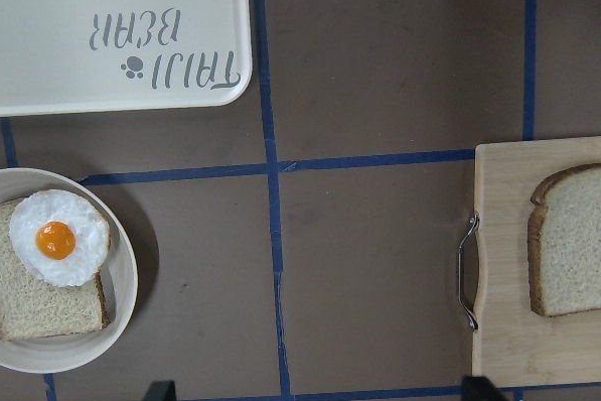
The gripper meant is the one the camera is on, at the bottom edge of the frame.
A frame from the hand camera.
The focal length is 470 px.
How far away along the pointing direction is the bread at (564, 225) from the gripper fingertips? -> The bread at (564, 225) lies ahead of the gripper tips, along the gripper axis, by 26.4 cm.
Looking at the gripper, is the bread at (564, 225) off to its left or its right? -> To bring the tool in line with the bread at (564, 225), nudge it right.
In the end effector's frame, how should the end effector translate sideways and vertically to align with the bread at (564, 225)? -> The in-plane displacement from the gripper axis to the bread at (564, 225) amounts to 24.2 cm to the right and 2.4 cm up.
